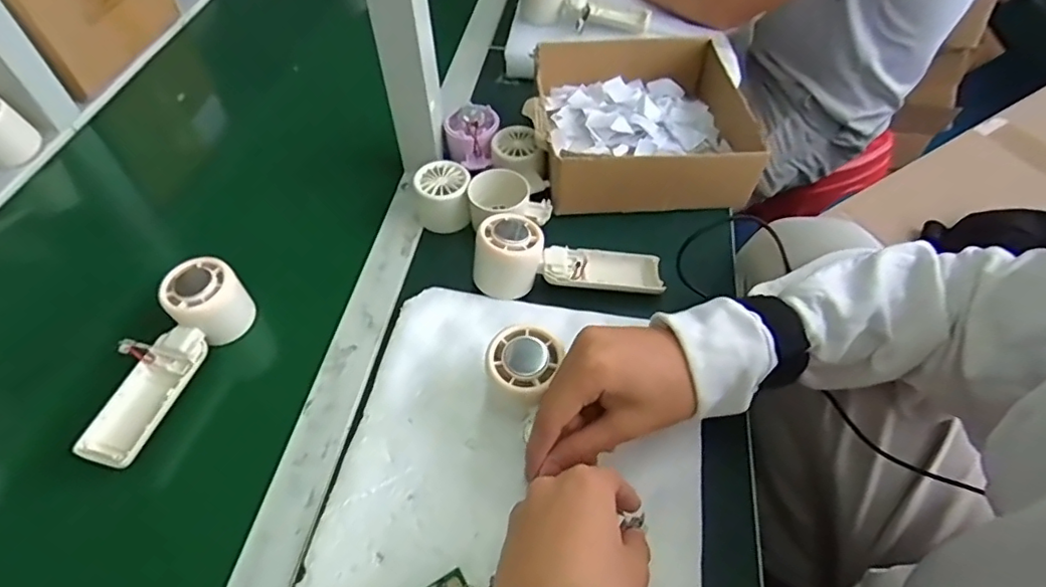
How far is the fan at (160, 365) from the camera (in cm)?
45.0
